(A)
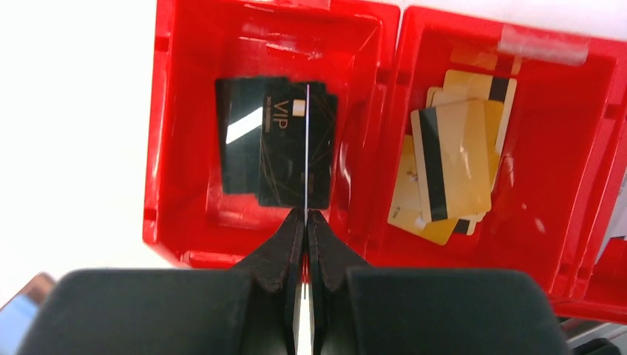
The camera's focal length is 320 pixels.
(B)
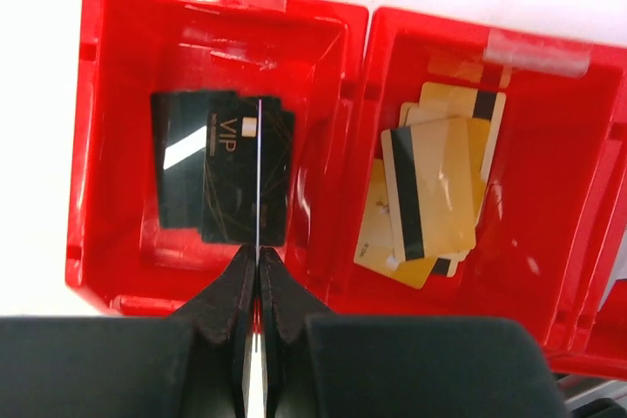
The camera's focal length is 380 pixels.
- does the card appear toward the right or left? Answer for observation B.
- Right
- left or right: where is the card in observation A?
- Right
